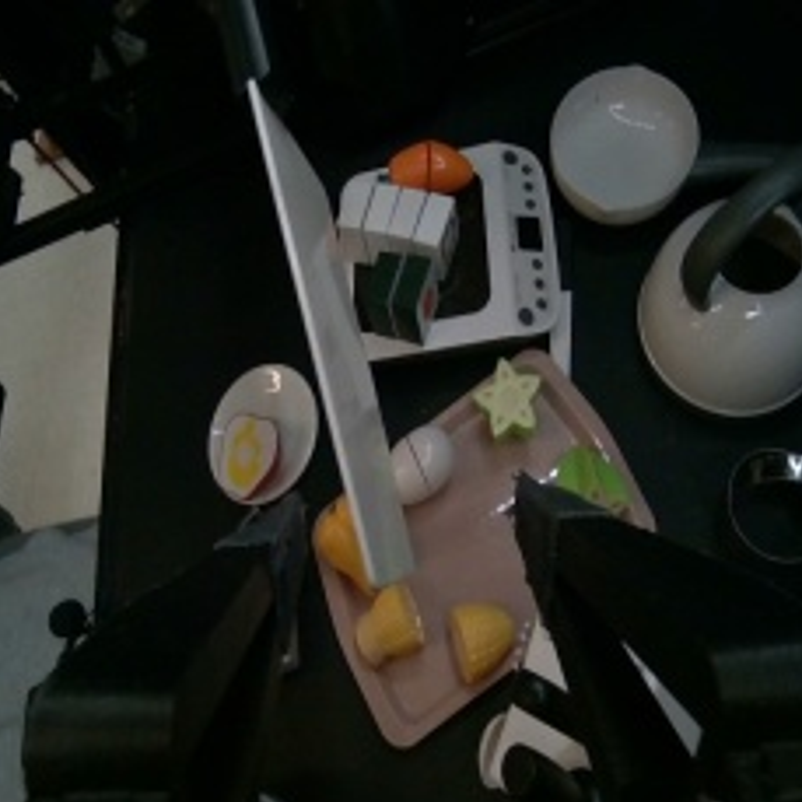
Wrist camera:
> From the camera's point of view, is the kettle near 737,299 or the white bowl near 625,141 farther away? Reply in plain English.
That would be the white bowl.
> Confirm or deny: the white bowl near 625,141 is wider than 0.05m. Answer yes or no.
Yes
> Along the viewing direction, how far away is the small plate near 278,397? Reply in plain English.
It's roughly 0.479m from the lens.
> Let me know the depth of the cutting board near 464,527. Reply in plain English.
It's 0.407m away.
